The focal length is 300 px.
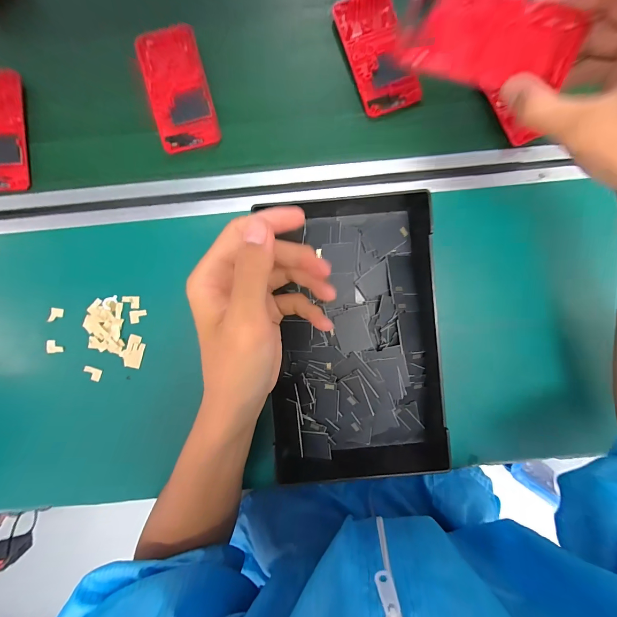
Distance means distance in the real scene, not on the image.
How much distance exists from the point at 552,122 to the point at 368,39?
0.218 m

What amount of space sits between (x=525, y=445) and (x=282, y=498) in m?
0.284

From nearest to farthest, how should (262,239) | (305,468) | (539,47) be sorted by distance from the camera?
(262,239), (539,47), (305,468)

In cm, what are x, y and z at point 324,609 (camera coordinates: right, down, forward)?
(1.0, 19.7, 19.7)

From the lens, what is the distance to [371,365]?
29.4 cm

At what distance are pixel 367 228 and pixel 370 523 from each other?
0.273m

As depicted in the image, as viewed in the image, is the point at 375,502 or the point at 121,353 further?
the point at 375,502

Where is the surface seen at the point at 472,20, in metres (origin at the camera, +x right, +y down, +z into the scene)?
(0.120, -0.211, 0.220)

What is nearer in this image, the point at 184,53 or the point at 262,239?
the point at 262,239

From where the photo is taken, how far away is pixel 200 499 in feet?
0.775

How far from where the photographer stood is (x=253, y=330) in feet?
0.563

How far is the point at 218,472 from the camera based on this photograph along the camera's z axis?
0.762 ft

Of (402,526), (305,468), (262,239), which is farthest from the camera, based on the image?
(305,468)

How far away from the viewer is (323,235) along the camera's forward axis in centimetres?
30.4

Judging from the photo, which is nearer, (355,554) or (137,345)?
(355,554)

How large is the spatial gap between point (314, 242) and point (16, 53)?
38.1 cm

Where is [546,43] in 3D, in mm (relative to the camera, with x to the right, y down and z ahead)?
(163, -182, 206)

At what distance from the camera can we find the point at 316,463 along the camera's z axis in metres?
0.297

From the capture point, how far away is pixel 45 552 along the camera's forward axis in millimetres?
1275

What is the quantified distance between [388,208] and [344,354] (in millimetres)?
158

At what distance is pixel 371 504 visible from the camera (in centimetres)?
36.8

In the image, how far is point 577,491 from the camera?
0.249m

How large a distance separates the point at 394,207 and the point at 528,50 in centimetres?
14.4
